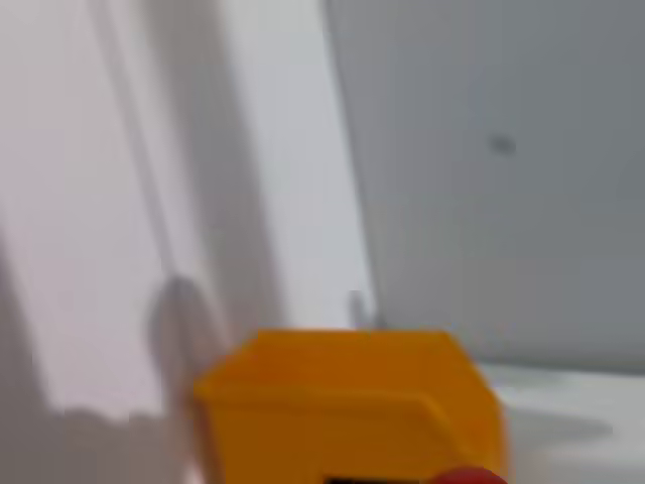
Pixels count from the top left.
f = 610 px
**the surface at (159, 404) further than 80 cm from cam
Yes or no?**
No.

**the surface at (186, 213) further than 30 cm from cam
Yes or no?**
Yes.

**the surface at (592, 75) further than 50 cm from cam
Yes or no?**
Yes.

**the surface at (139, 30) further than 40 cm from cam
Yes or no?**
Yes.

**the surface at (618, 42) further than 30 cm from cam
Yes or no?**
Yes.

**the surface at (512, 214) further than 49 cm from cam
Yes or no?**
Yes.

